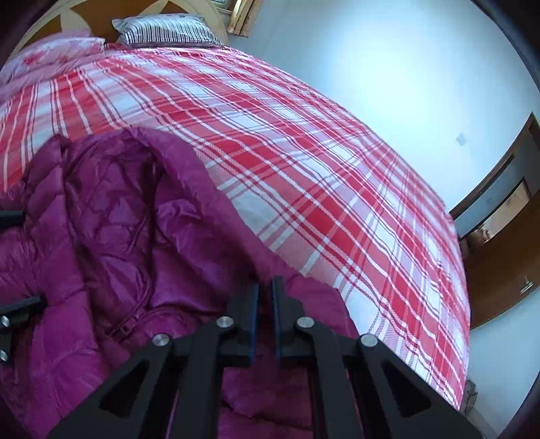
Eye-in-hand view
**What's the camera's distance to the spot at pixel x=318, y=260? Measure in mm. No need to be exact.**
213 mm

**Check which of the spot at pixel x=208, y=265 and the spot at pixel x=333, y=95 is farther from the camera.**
the spot at pixel x=333, y=95

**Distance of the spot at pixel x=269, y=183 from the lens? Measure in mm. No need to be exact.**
248 mm

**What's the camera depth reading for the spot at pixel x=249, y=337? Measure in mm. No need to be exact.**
68 mm

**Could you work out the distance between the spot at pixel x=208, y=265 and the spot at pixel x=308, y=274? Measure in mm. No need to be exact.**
111 mm

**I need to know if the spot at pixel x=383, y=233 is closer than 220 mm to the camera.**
no

